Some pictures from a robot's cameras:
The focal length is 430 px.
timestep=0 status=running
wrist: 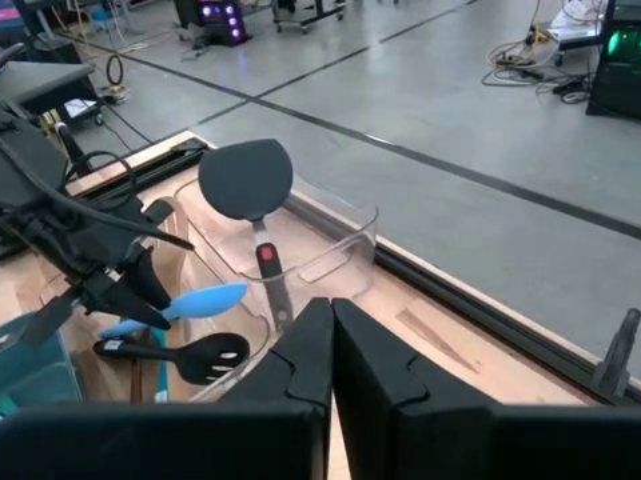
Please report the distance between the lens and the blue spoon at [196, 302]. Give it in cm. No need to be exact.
37 centimeters, roughly.
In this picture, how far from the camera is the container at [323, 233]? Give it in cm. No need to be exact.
Close to 63 centimeters.
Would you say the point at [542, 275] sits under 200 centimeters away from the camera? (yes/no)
Yes
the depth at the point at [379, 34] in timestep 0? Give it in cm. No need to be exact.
The camera is 436 centimeters from the point at [379, 34] in timestep 0.
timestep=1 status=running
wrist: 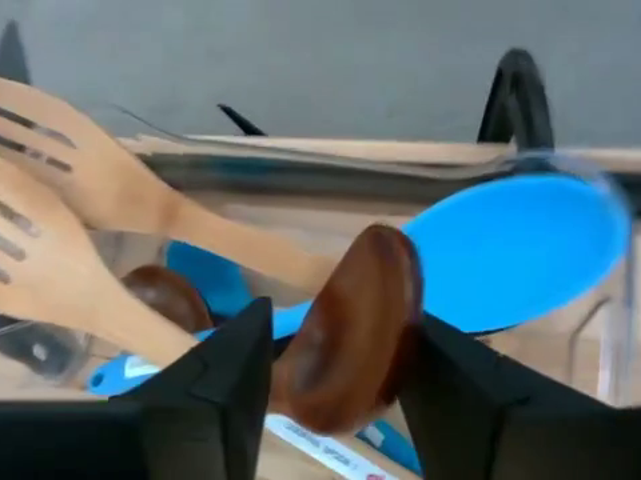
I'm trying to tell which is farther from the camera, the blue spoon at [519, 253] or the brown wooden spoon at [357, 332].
Farther: the blue spoon
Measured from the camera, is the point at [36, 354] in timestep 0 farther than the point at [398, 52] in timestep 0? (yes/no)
No
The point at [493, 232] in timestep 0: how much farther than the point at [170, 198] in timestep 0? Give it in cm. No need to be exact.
Looks like 110 centimeters.
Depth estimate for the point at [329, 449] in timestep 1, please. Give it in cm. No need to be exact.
18 centimeters, roughly.
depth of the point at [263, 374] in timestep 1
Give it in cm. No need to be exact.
It's 9 centimeters away.
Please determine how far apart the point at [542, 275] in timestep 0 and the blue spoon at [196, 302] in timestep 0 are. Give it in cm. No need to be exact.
roughly 157 centimeters
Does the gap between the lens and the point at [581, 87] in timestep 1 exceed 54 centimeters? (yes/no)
Yes
